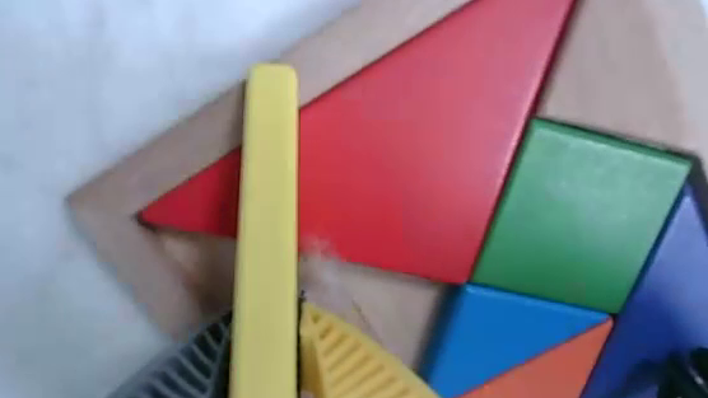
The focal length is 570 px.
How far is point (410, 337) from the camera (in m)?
0.131
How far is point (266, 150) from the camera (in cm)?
9.7
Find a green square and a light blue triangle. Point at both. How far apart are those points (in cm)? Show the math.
Green square: pixel (581, 215), depth ≈ 11.3 cm
Light blue triangle: pixel (504, 331), depth ≈ 12.2 cm
Difference across the image ≈ 2.7 cm
Depth difference = 12.2 − 11.3 = 0.9 cm
Distance = √(difference across the image² + depth difference²) = √(2.7² + 0.9²) = 2.8 cm
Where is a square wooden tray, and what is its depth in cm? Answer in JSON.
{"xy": [122, 215], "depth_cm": 11.5}
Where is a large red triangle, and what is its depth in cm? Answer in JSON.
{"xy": [403, 158], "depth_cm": 11.0}
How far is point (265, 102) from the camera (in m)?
0.099
